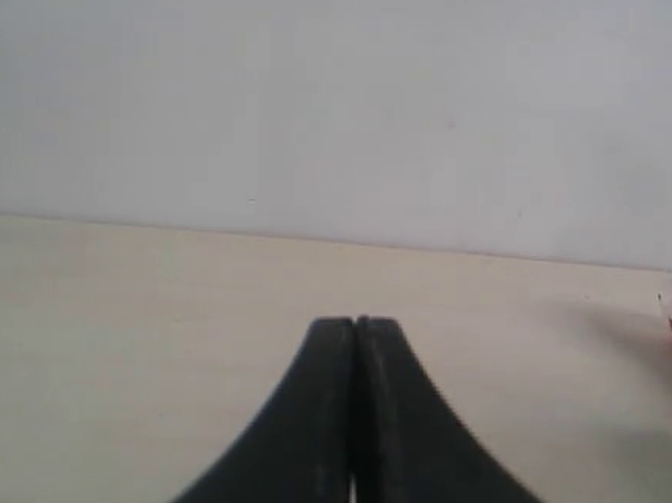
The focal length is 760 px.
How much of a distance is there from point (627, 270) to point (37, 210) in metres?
0.55

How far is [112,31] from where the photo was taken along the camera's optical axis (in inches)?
24.45

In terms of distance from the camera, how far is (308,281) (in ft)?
2.07

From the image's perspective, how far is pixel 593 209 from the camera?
699 mm

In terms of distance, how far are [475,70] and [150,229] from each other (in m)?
0.32

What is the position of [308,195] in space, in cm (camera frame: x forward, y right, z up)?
(68.8, -2.5, 5.1)

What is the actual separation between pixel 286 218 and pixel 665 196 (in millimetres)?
349

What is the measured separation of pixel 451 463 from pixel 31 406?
1.408 ft

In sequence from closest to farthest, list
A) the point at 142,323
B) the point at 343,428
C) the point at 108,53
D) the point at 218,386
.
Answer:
the point at 343,428 → the point at 218,386 → the point at 142,323 → the point at 108,53

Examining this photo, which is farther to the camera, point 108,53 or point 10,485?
point 108,53

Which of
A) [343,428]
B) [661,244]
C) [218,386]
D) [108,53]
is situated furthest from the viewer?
[661,244]

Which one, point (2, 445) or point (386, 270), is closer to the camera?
point (2, 445)

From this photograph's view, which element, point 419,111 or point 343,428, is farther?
point 419,111

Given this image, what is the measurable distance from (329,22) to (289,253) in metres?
0.20

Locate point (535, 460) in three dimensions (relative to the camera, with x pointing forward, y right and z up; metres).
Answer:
(0.443, 0.112, -0.117)

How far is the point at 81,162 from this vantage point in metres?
0.68

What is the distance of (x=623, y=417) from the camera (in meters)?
0.49

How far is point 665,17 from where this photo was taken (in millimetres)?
614

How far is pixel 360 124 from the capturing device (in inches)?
25.94

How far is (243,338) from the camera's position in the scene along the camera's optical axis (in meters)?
0.54

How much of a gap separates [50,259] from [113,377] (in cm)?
17.8

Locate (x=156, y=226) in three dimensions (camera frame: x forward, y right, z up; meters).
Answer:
(0.701, -0.164, 0.024)

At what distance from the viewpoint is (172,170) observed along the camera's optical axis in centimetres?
67.9
